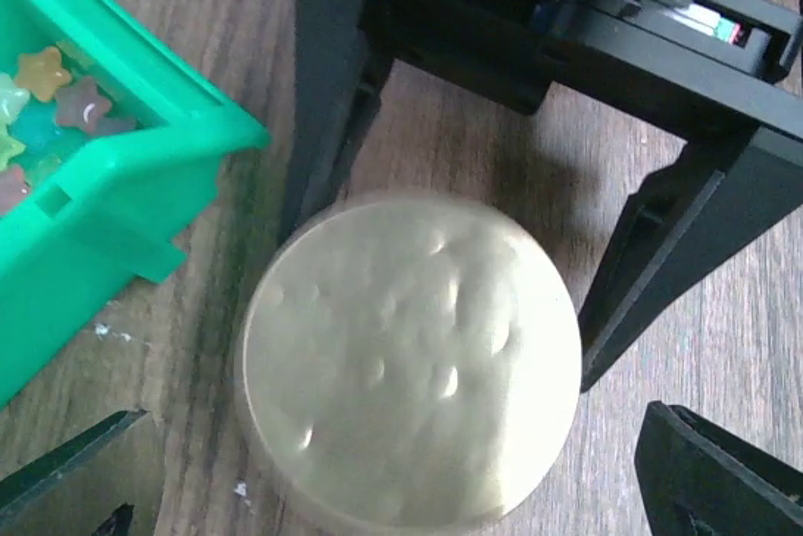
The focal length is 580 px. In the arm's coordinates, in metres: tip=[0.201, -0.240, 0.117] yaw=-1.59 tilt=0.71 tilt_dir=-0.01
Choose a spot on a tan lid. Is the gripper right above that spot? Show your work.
Tan lid: at (406, 361)
Spot straight below the gripper: (402, 431)
Gap right in the picture: about 0.001 m
Gap up in the picture: about 0.015 m
Picture right, in the arm's axes = (cos(yaw), sin(yaw)) = (cos(-1.59), sin(-1.59)) = (-0.019, -1.000)
Picture up, in the arm's axes = (-sin(yaw), cos(yaw)) = (1.000, -0.019)
Move = gap right * picture right + gap up * picture up = 0.001 * (-0.019, -1.000) + 0.015 * (1.000, -0.019) = (0.015, -0.001) m
New position = tip + move = (0.201, -0.240) + (0.015, -0.001) = (0.216, -0.241) m
Length of the move = sqrt(0.015^2 + (-0.001)^2) = 0.015 m
Lined up (within 0.02 m)? 0.015 < 0.02, so yes
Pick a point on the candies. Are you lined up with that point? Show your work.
Candies: at (11, 127)
Spot straight below the gripper: (402, 431)
Gap right in the picture: about -0.152 m
Gap up in the picture: about 0.108 m
Picture right, in the arm's axes = (cos(yaw), sin(yaw)) = (cos(-1.59), sin(-1.59)) = (-0.019, -1.000)
Picture up, in the arm's axes = (-sin(yaw), cos(yaw)) = (1.000, -0.019)
Move = gap right * picture right + gap up * picture up = -0.152 * (-0.019, -1.000) + 0.108 * (1.000, -0.019) = (0.111, 0.150) m
New position = tip + move = (0.201, -0.240) + (0.111, 0.150) = (0.312, -0.090) m
Length of the move = sqrt(0.111^2 + 0.150^2) = 0.187 m
Lined up (within 0.02 m)? 0.187 >= 0.02, so no
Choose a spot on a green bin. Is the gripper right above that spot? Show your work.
Green bin: at (127, 192)
Spot straight below the gripper: (402, 431)
Gap right in the picture: about -0.077 m
Gap up in the picture: about 0.063 m
Picture right, in the arm's axes = (cos(yaw), sin(yaw)) = (cos(-1.59), sin(-1.59)) = (-0.019, -1.000)
Picture up, in the arm's axes = (-sin(yaw), cos(yaw)) = (1.000, -0.019)
Move = gap right * picture right + gap up * picture up = -0.077 * (-0.019, -1.000) + 0.063 * (1.000, -0.019) = (0.064, 0.076) m
New position = tip + move = (0.201, -0.240) + (0.064, 0.076) = (0.265, -0.164) m
Length of the move = sqrt(0.064^2 + 0.076^2) = 0.099 m
Lined up (within 0.02 m)? 0.099 >= 0.02, so no
